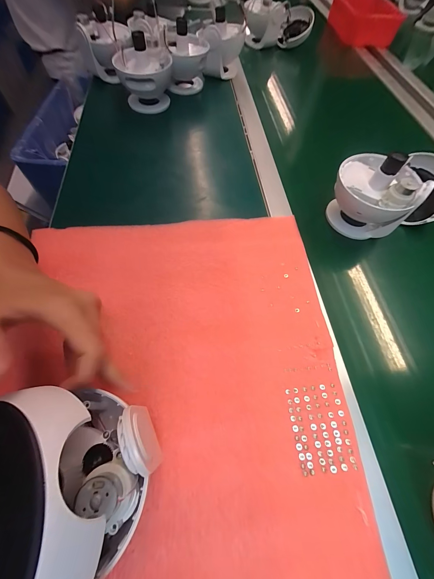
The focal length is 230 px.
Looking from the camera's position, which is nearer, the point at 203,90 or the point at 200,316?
the point at 200,316

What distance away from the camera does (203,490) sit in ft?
0.708

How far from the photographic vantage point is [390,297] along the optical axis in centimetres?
54.5

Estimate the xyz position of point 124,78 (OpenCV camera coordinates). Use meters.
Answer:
(-0.190, -0.431, 0.480)

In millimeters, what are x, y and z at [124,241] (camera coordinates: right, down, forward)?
(-138, -72, 351)

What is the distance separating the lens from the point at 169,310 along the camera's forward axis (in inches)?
11.86

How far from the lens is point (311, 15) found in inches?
26.01

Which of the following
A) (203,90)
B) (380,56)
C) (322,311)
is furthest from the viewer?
(380,56)

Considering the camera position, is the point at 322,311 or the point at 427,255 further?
the point at 427,255

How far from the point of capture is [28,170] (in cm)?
67.7

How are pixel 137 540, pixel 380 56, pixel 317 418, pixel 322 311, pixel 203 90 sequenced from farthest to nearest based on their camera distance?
pixel 380 56, pixel 203 90, pixel 322 311, pixel 317 418, pixel 137 540

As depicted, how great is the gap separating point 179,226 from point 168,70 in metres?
0.393

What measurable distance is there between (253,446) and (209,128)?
22.88 inches

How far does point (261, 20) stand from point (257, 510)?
111.0 cm

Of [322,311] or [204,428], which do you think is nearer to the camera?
[204,428]

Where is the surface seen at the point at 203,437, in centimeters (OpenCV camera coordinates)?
(-1.4, 14.8, 23.5)

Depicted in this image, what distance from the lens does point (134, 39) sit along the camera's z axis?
461 millimetres

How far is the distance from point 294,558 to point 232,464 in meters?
0.082

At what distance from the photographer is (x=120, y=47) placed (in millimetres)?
494

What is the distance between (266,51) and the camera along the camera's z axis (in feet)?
2.343

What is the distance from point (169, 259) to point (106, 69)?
0.557 meters

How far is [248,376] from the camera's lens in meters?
0.267

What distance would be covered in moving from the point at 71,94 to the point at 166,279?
1100 millimetres
